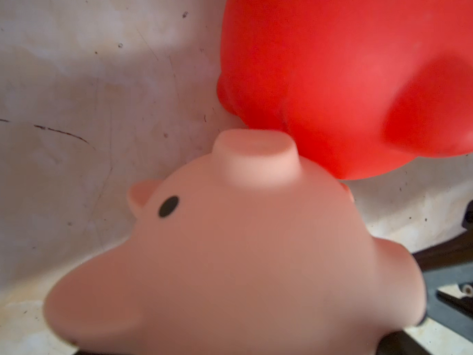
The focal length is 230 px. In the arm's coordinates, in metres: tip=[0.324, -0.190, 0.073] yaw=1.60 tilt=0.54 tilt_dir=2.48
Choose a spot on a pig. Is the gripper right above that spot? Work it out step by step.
Pig: pixel (353, 68)
Going straight down, the gripper lands at: (215, 266)
Gap right in the image: about 0.024 m
Gap up in the image: about 0.087 m
Image right, in the arm's axes = (cos(yaw), sin(yaw)) = (cos(1.60), sin(1.60)) = (-0.029, 1.000)
Image up, in the arm's axes = (-sin(yaw), cos(yaw)) = (-1.000, -0.029)
Move = gap right * image right + gap up * image up = 0.024 * (-0.029, 1.000) + 0.087 * (-1.000, -0.029) = (-0.088, 0.021) m
New position = tip + move = (0.324, -0.190) + (-0.088, 0.021) = (0.236, -0.169) m
Length of the move = sqrt((-0.088)^2 + 0.021^2) = 0.090 m
Lined up (within 0.02 m)? 0.090 >= 0.02, so no
